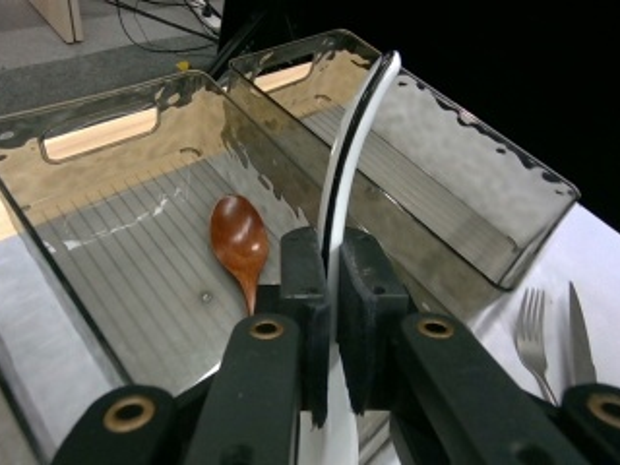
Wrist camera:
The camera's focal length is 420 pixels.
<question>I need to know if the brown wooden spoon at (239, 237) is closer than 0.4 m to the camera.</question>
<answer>yep</answer>
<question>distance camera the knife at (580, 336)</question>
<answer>0.335 m</answer>
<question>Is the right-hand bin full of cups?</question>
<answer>No, there are no cups in the right-hand bin.</answer>
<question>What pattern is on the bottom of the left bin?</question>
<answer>Parallel ridged lines</answer>
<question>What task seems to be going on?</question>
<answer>Sorting utensils into bins</answer>
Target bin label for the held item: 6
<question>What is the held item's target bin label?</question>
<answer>The held item's target bin label is 6.</answer>
